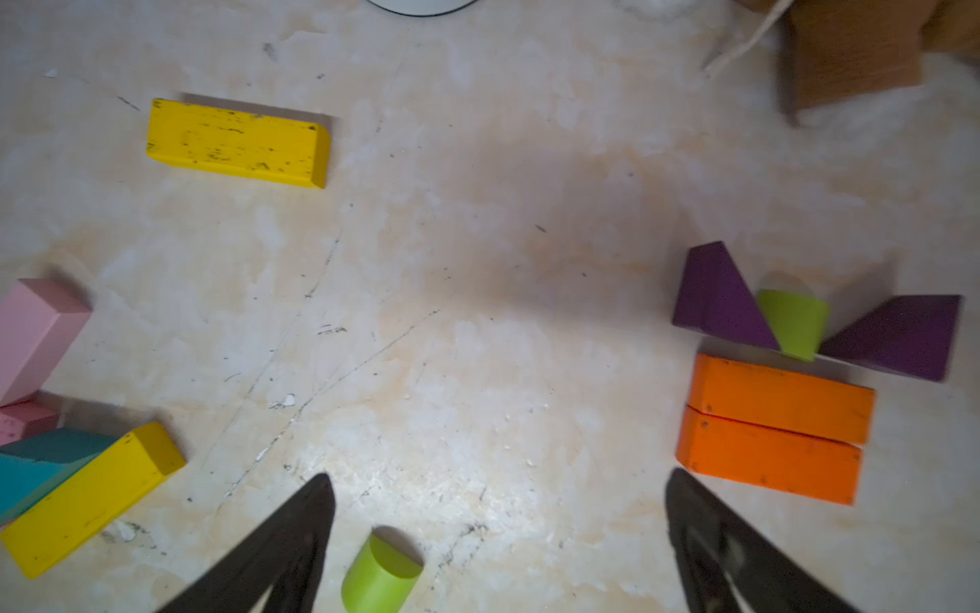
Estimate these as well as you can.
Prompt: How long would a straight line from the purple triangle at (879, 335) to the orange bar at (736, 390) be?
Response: Roughly 7.7 centimetres.

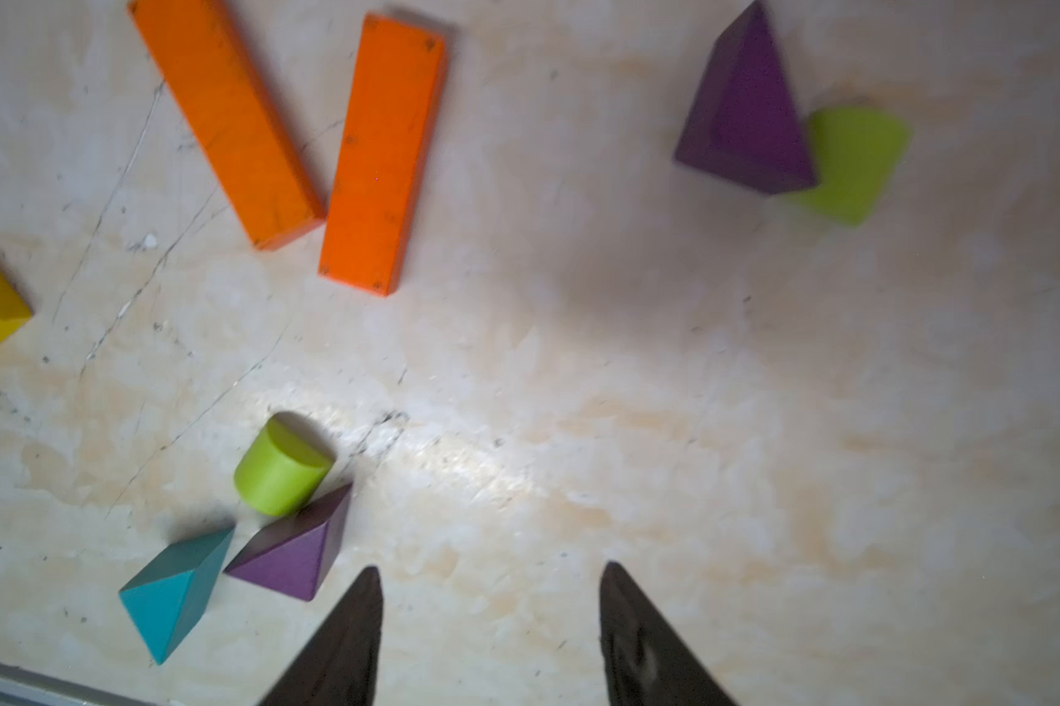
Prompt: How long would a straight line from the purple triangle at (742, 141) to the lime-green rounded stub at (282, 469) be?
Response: Roughly 21.5 centimetres.

